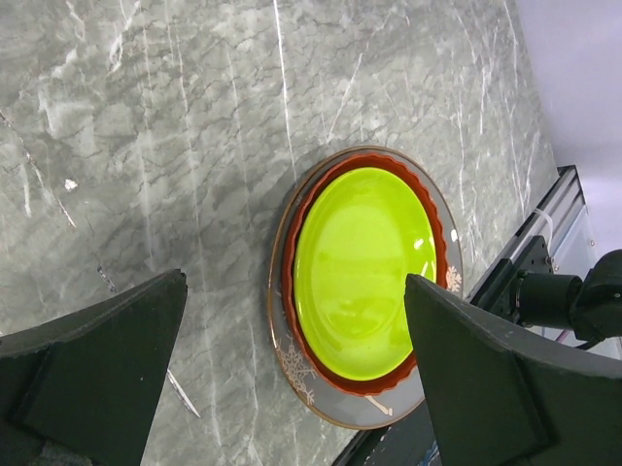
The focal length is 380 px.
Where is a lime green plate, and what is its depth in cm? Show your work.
Position in the image: (365, 235)
Endpoints: (330, 369), (394, 175)
Apparent size = sqrt((394 - 330)^2 + (369 - 175)^2) = 204 px
True size ≈ 14.7 cm
Depth = focal length * true size / apparent size = 380 * 14.7 / 204 = 27.4 cm
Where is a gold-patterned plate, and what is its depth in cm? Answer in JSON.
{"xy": [351, 412], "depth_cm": 26.6}
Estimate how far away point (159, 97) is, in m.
0.22
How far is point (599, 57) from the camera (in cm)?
51.2
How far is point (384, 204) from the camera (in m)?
0.29
